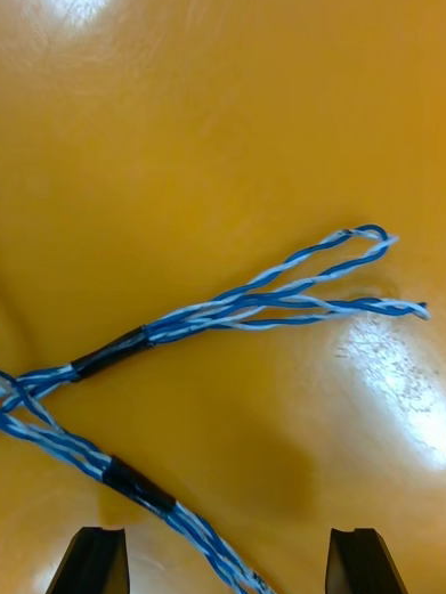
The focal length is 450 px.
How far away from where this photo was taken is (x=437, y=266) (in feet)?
0.331

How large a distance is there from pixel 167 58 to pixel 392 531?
4.86 inches

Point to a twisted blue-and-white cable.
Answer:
(212, 315)

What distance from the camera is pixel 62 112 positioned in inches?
3.47

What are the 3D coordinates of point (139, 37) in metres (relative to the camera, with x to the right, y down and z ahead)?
(-0.016, -0.049, 0.087)

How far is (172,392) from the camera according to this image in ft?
0.330

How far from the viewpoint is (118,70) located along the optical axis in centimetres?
8.8

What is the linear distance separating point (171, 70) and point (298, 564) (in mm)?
119

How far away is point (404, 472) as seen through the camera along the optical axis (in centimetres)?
11.0

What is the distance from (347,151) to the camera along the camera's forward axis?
0.094 metres

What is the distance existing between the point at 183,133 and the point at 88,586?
88mm

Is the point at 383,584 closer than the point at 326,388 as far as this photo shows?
Yes

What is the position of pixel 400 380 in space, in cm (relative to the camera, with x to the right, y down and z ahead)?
(4.2, 2.0, 10.5)

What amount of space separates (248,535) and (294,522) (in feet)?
0.040

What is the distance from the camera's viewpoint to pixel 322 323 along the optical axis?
0.101m

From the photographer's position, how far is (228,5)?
3.44 inches

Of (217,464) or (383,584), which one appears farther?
(217,464)
